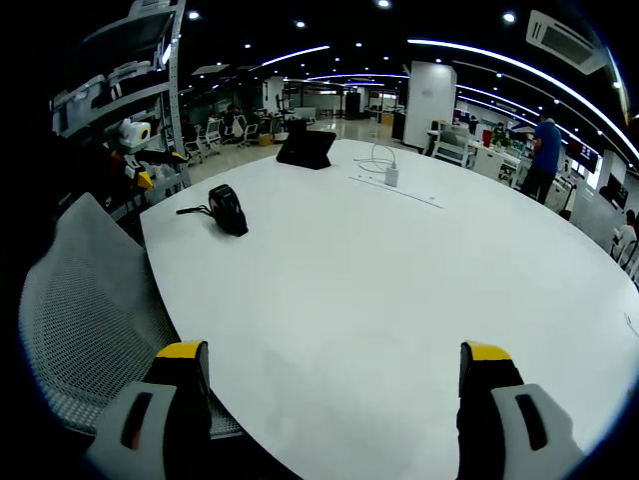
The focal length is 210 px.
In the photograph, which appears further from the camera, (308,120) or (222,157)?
(308,120)

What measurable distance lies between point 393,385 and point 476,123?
641.5 centimetres

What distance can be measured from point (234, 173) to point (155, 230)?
376 mm

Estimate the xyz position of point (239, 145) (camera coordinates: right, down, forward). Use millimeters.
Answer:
(-2165, -2472, 4478)

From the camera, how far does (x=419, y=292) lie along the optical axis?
0.279 m

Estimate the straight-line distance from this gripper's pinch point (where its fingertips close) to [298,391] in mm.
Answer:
106

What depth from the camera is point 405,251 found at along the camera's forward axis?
0.350 m

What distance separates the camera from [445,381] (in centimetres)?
17.5

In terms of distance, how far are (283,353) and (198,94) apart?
23.015 ft

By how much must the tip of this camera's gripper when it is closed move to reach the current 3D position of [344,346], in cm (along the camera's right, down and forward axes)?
(1.6, 5.1, 9.5)

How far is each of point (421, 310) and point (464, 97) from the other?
6816mm

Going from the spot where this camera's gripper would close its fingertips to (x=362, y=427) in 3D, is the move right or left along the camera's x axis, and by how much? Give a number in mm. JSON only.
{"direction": "right", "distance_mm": 30}

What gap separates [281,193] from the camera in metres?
0.533

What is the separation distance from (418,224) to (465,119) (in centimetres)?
606.2

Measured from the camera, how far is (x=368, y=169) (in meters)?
0.703

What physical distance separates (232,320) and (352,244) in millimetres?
229

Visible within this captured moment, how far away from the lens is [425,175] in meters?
0.691

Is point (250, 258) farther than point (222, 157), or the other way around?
point (222, 157)

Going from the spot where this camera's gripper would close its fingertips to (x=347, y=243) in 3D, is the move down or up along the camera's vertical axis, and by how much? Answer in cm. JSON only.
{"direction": "up", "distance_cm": 6.6}

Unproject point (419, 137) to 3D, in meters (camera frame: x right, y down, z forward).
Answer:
(2.488, -2.919, 4.784)

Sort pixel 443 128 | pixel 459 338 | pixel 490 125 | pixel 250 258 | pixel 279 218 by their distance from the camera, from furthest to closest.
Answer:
pixel 490 125 > pixel 443 128 > pixel 279 218 > pixel 250 258 > pixel 459 338

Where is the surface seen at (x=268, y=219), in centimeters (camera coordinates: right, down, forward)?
(-12.4, -5.6, 43.1)

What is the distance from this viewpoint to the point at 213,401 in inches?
6.30

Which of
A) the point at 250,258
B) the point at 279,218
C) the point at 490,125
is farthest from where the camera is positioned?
the point at 490,125

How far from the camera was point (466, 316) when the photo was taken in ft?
0.787

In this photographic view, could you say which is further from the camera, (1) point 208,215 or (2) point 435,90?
(2) point 435,90

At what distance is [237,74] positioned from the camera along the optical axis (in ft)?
14.442
